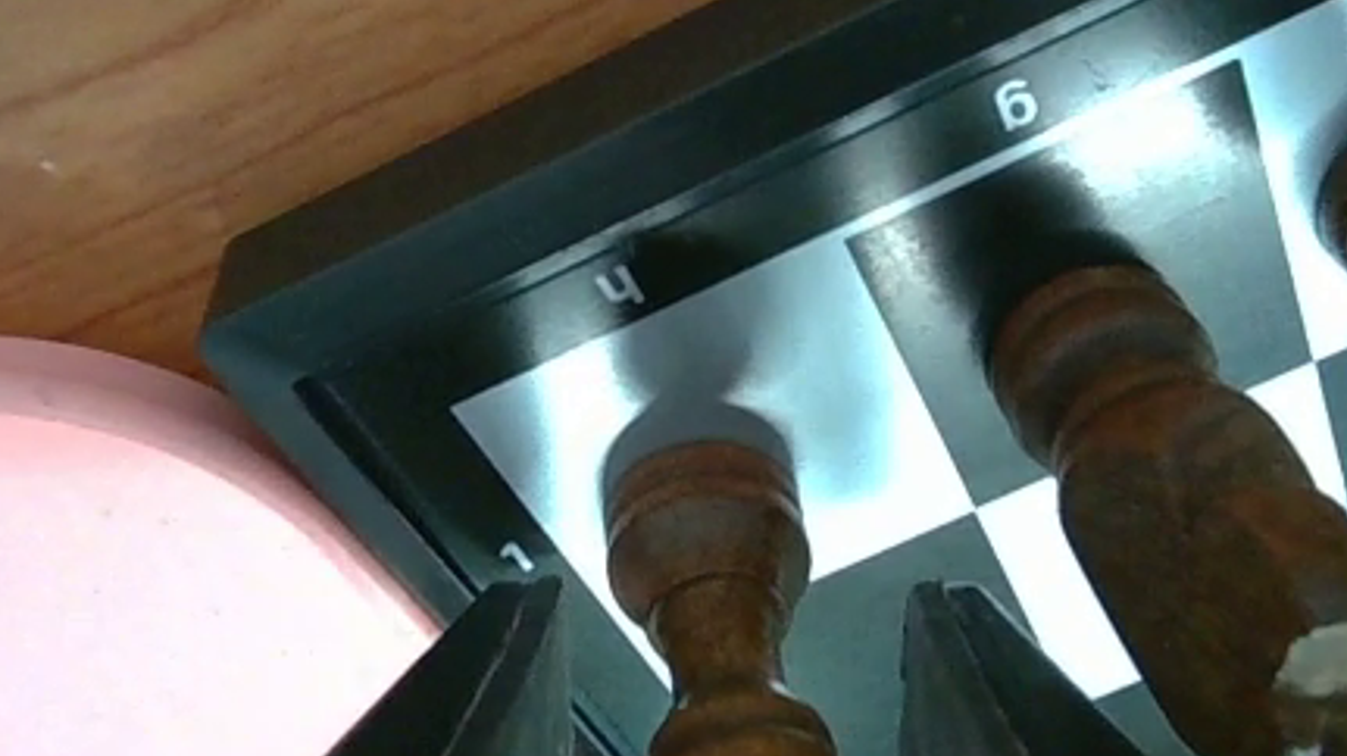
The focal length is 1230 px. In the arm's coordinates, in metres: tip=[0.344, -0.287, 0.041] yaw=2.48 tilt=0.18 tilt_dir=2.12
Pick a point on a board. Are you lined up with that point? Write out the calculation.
Board: pixel (754, 232)
Spot straight below the gripper: (741, 655)
Error right in the picture ≈ 0.003 m
Error up in the picture ≈ 0.032 m
Picture right, in the arm's axes = (cos(yaw), sin(yaw)) = (cos(2.48), sin(2.48)) = (-0.789, 0.614)
Picture up, in the arm's axes = (-sin(yaw), cos(yaw)) = (-0.614, -0.789)
Move = error right · picture right + error up · picture up = 0.003 · (-0.789, 0.614) + 0.032 · (-0.614, -0.789) = (-0.022, -0.023) m
New position = tip + move = (0.344, -0.287) + (-0.022, -0.023) = (0.322, -0.310) m
Distance to move = √((-0.022)² + (-0.023)²) = 0.032 m
Lined up (within 0.02 m)? 0.032 ≥ 0.02, so no
